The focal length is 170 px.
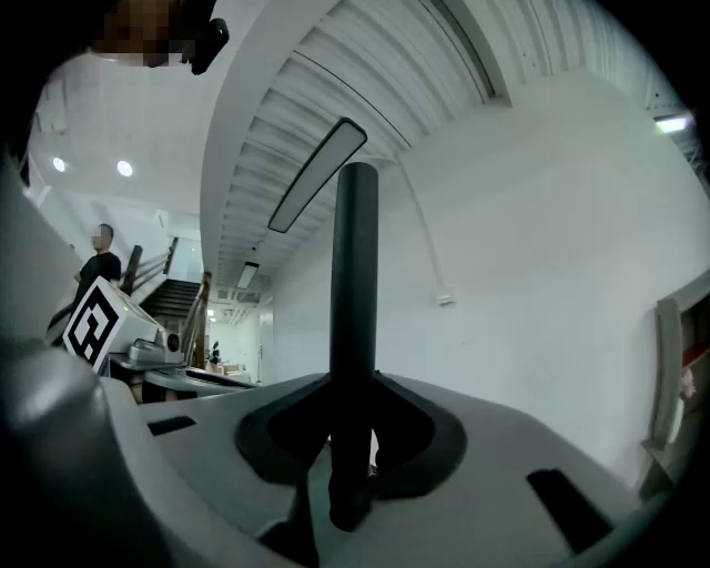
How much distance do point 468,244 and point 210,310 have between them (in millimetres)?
5751

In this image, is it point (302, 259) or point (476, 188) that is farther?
point (302, 259)

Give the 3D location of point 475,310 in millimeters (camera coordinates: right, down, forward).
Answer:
(609, 124, 738)

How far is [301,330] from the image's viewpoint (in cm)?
203.2

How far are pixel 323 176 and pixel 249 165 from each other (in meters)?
0.75

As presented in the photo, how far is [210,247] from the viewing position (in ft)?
6.45

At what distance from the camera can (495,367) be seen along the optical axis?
615mm

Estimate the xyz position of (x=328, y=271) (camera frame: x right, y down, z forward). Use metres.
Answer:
(-0.275, -0.151, 1.740)

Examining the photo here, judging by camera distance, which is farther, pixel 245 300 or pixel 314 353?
pixel 245 300

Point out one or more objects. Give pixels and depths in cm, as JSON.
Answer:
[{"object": "black nozzle", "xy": [356, 277], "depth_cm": 9.0}]

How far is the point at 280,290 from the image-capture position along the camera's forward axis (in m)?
2.80

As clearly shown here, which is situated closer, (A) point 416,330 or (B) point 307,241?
(A) point 416,330

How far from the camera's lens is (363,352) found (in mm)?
88

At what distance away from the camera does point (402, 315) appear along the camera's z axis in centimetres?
104.9

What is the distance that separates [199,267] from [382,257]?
300.6 centimetres

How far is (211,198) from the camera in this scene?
1260mm

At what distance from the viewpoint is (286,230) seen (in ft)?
5.03

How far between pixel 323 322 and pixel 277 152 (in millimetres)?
1615
